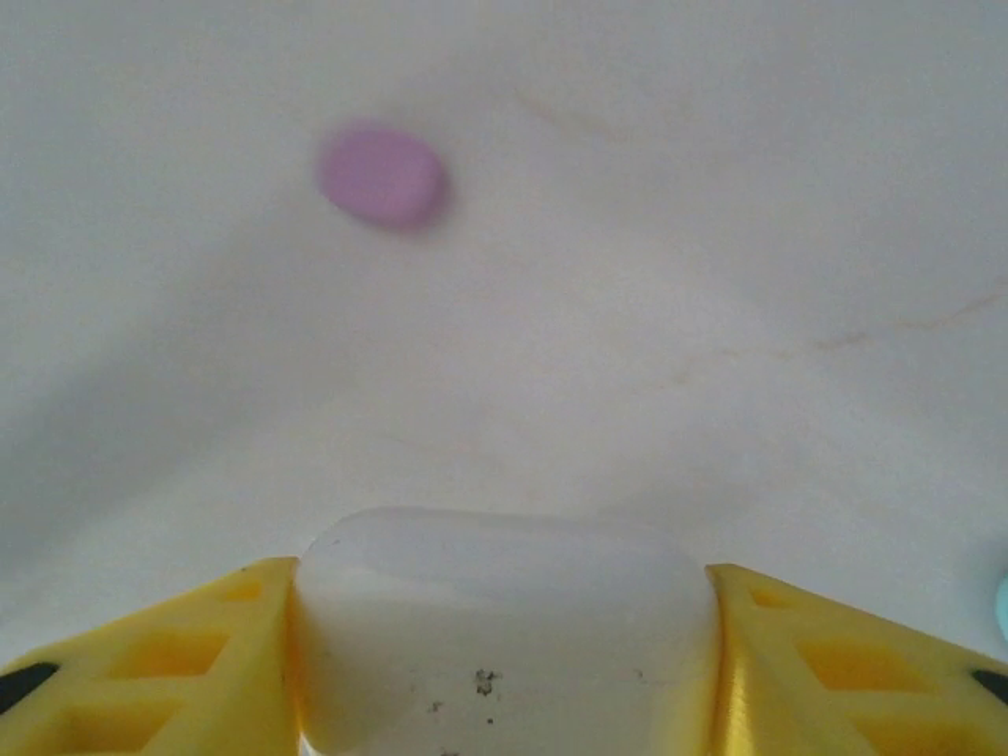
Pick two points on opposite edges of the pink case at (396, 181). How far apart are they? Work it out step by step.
Physical size ~ 6.1 cm
Opposite edges: (321, 149), (447, 203)
Size in the image = sqrt((447 - 321)**2 + (203 - 149)**2) = 137 px
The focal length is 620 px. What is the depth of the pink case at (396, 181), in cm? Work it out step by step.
Distance = focal length * physical size / size in the image = 620 * 6.1 / 137 = 27.6 cm
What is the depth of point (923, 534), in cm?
21.8
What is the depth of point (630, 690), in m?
0.077
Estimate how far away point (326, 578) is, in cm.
8.0
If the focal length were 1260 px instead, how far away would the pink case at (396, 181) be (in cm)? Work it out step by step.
Distance = focal length * physical size / size in the image = 1260 * 6.1 / 137 = 56.1 cm
